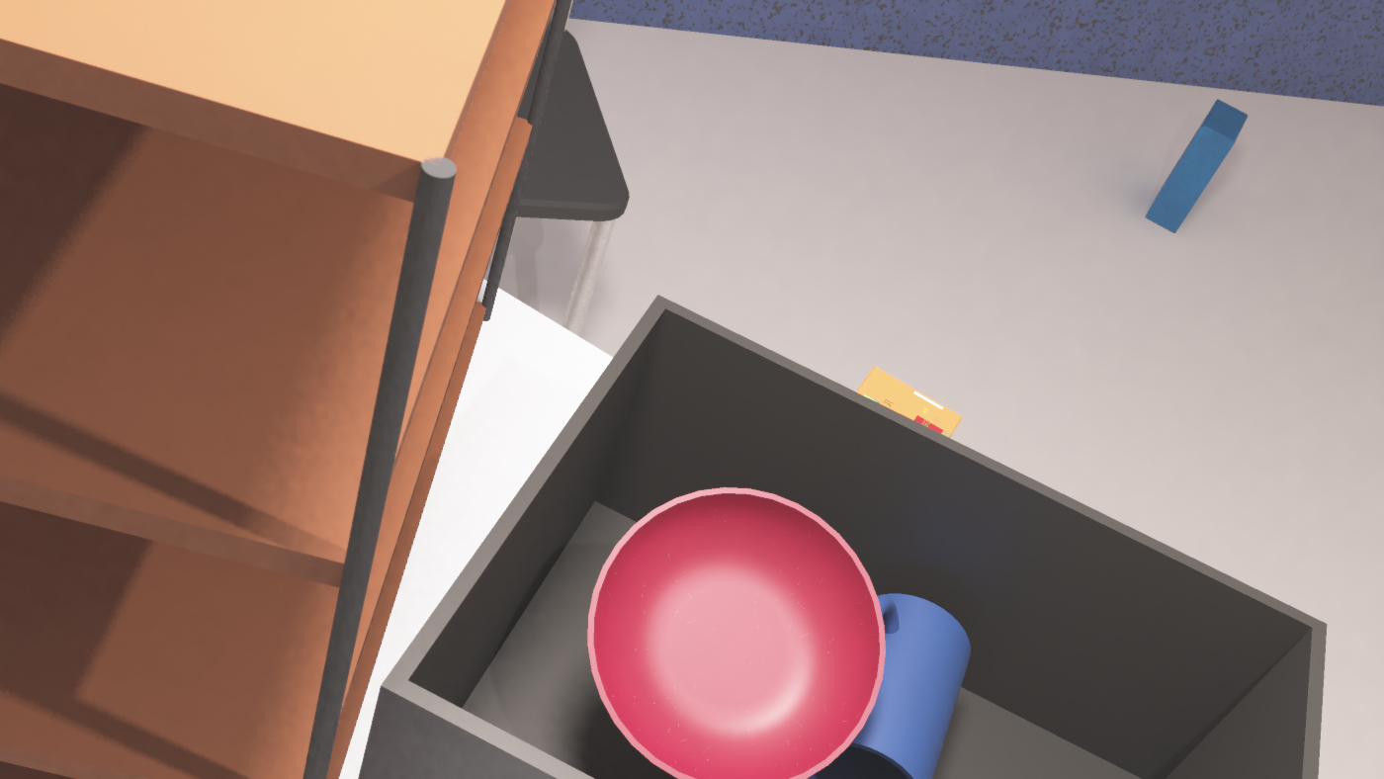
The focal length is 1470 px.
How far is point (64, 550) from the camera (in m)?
0.601
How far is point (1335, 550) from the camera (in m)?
2.535
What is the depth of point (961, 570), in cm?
84.3
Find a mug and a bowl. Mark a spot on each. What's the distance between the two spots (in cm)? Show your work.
Mug: at (908, 694), depth ≈ 79.0 cm
Bowl: at (735, 638), depth ≈ 77.2 cm
Difference in the image plane ≈ 10.0 cm
Depth difference = 79.0 - 77.2 = 1.8 cm
Total distance = √(difference in the image plane² + depth difference²) = √(10.0² + 1.8²) = 10.2 cm
